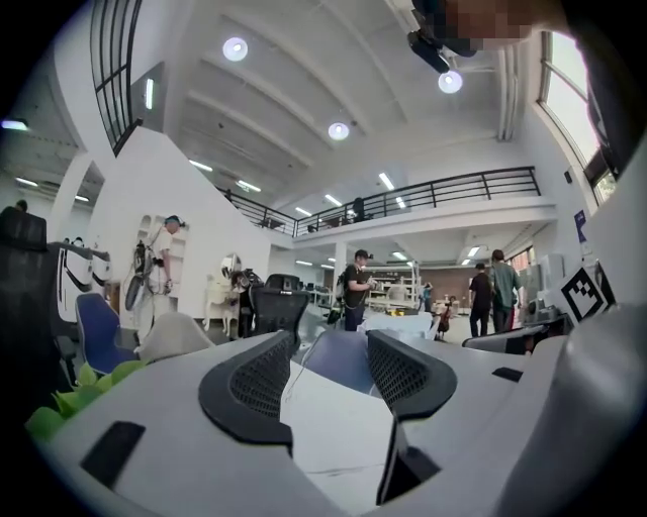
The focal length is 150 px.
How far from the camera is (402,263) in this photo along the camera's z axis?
5.612 m

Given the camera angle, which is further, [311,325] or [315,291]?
[315,291]

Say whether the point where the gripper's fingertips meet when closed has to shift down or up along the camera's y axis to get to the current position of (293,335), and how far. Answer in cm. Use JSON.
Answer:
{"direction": "down", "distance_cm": 70.6}

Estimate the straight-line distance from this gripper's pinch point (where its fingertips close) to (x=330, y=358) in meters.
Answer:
0.833

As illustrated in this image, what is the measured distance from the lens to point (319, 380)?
0.461 metres

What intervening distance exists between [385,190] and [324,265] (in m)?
4.557

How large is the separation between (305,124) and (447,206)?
4804mm

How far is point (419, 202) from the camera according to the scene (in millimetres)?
3304

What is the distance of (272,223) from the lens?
5.466 meters

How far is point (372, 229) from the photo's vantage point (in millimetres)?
3646

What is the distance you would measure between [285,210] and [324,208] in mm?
2171

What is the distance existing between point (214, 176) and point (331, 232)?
6.022 m

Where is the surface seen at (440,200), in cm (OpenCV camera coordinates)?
(252.6, -127.9, 284.6)

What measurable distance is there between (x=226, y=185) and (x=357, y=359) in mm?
8284

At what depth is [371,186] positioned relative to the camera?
6054 mm

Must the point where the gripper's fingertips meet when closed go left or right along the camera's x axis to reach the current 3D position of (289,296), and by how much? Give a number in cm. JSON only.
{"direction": "left", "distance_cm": 33.0}

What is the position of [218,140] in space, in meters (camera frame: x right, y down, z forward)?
(-3.911, -4.233, 4.032)

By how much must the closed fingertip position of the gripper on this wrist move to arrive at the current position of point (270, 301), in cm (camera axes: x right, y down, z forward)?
(-47.8, 31.2, 109.0)

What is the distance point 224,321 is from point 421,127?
6641mm

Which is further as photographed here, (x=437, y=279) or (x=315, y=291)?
(x=315, y=291)

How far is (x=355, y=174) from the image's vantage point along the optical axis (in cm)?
467.7

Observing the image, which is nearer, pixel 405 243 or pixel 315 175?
pixel 405 243

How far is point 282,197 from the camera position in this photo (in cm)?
701.0

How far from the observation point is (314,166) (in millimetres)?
5710

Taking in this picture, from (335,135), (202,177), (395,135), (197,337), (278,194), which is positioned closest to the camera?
(197,337)

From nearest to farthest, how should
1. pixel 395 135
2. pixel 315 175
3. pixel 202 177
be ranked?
pixel 202 177, pixel 395 135, pixel 315 175

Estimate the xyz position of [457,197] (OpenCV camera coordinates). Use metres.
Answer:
(2.892, -1.339, 2.658)
